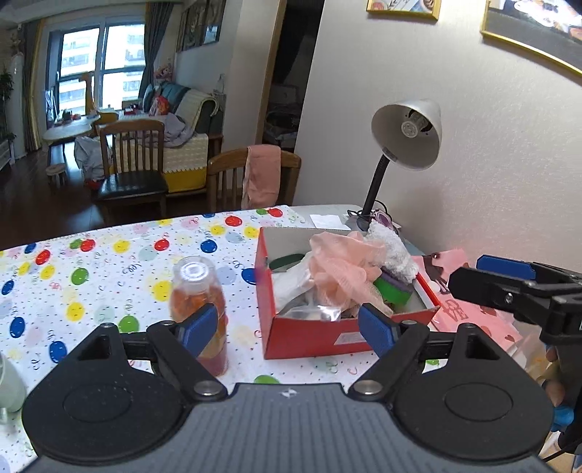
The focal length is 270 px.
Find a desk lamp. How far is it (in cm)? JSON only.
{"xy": [407, 132], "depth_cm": 45.4}
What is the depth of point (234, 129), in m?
2.02
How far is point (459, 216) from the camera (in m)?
0.65
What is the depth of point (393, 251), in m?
0.48
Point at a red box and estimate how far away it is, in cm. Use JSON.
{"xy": [286, 337], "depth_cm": 35.2}
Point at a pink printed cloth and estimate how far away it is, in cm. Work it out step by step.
Position in the image: (261, 181)
Edge pixels: (244, 176), (280, 179)
Size in pixels = sqrt((280 - 244)**2 + (179 - 176)**2) = 36 px
Real size ~ 15.9 cm
Distance = focal length * real size / size in pixels = 270 * 15.9 / 36 = 119.2 cm
